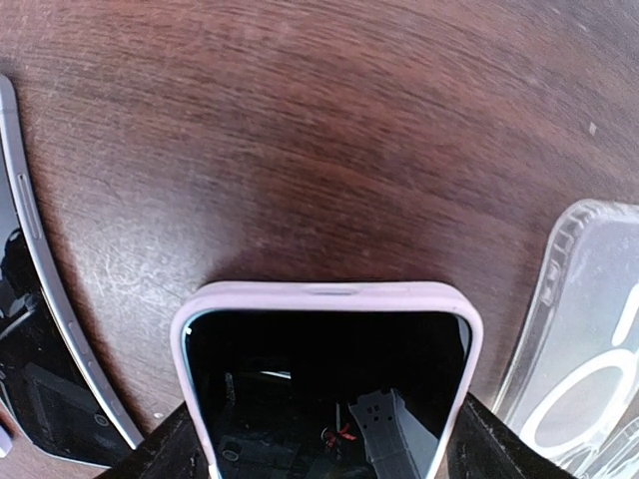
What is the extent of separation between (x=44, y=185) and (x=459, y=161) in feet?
0.361

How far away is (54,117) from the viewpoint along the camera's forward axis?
0.066m

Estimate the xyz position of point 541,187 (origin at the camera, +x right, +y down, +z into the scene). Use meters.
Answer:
(0.057, -0.013, 0.076)

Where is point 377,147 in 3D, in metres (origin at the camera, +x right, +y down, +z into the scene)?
(0.012, -0.020, 0.073)

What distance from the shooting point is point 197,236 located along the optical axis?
78 mm

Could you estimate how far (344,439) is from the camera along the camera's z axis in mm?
86

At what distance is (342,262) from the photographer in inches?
3.17

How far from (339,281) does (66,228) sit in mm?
77

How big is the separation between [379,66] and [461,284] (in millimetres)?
58

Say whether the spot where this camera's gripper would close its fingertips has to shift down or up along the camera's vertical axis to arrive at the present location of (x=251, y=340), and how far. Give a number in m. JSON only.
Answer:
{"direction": "up", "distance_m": 0.031}

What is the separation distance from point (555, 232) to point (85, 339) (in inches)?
5.58

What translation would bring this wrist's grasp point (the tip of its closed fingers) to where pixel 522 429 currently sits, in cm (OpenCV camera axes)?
(7.2, 1.7, 0.5)

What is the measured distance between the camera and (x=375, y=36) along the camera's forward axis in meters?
0.065

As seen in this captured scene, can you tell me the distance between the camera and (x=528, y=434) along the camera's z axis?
98 mm

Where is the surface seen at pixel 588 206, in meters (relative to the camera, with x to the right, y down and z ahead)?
(0.075, -0.009, 0.076)

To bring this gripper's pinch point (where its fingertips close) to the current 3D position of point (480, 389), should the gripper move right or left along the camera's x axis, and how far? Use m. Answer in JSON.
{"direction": "right", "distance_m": 0.050}

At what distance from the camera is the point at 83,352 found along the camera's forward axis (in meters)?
0.082

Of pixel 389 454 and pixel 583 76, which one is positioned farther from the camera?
pixel 389 454

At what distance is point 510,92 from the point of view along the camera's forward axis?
6.9 cm

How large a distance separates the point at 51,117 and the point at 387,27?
0.289 feet

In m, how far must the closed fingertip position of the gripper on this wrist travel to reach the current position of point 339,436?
0.007

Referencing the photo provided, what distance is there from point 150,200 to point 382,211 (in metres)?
0.056

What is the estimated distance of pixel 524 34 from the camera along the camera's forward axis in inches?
2.52
